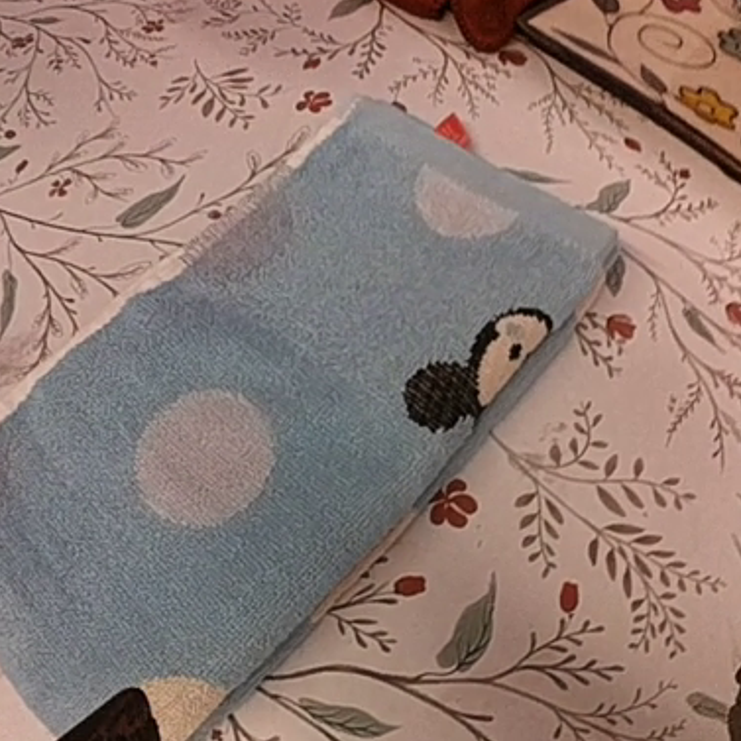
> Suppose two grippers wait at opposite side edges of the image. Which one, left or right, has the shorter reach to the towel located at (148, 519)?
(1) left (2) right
(1) left
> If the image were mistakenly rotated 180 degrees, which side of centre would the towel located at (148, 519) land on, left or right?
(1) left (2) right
(2) right
